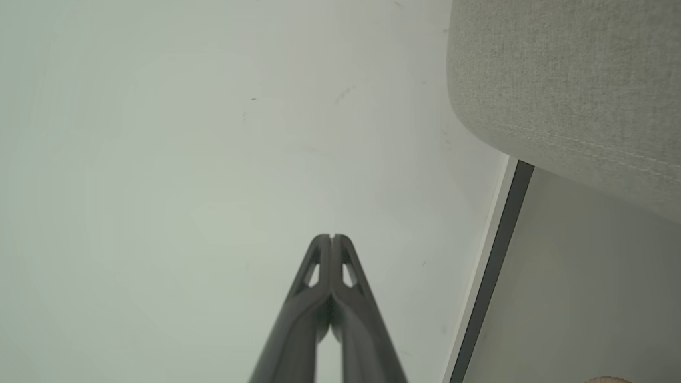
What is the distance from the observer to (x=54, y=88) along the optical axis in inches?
23.14

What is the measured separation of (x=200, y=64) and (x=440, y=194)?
1.744 feet

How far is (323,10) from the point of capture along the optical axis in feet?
1.949

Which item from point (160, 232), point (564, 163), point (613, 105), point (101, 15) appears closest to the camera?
point (613, 105)

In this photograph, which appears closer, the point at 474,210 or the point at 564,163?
the point at 564,163

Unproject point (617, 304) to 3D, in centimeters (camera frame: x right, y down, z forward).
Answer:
(44.2, 17.9, 48.8)

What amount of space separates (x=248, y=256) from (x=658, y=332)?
714 millimetres

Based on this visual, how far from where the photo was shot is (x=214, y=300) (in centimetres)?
72.6

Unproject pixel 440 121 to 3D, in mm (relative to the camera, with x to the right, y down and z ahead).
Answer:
(196, -138, 658)

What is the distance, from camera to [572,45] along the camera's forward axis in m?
0.199

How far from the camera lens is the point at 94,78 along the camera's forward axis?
59.1 cm

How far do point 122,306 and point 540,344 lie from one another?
928 mm

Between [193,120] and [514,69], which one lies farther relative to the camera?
[193,120]

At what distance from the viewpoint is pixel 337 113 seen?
2.100 ft

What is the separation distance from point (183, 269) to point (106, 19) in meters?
0.497

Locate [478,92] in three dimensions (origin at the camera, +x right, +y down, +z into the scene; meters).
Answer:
(0.136, -0.097, 0.330)

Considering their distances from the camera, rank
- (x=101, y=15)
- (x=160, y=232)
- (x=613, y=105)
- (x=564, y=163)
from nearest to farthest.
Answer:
(x=613, y=105)
(x=564, y=163)
(x=101, y=15)
(x=160, y=232)

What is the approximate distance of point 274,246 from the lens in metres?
0.702

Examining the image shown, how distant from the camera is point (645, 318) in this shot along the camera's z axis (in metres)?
0.441

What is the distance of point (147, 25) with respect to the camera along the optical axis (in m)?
0.579

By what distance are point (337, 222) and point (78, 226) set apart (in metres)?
0.549

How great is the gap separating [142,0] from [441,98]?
1.843 ft

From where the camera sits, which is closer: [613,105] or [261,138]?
[613,105]
